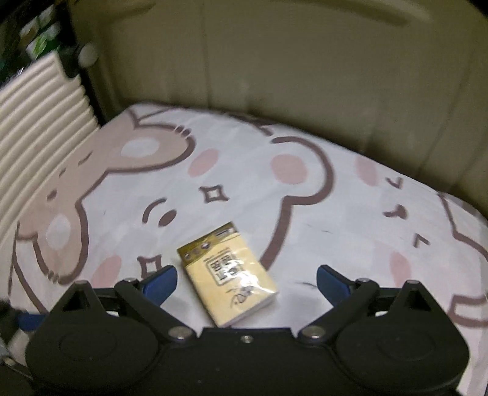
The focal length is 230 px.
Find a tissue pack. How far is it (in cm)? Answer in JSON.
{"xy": [227, 274], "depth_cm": 16.9}
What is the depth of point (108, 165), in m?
0.29
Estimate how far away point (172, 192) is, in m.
0.25
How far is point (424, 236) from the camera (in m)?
0.21
